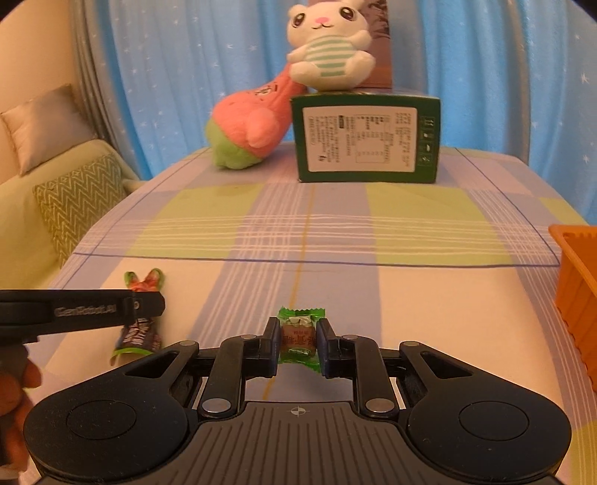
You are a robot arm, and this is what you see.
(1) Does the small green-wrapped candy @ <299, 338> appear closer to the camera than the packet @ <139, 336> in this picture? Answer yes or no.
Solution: Yes
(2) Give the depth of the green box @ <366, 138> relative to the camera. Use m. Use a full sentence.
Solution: From the lens, the green box @ <366, 138> is about 0.343 meters away.
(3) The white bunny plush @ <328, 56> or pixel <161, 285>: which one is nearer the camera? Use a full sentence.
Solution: Measured from the camera, the closer of the white bunny plush @ <328, 56> and pixel <161, 285> is pixel <161, 285>.
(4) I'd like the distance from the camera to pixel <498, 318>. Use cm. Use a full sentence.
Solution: From the viewpoint of this photo, pixel <498, 318> is 18.1 centimeters away.
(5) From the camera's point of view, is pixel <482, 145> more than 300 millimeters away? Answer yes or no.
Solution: Yes
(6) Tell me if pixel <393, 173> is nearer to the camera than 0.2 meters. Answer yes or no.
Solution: No
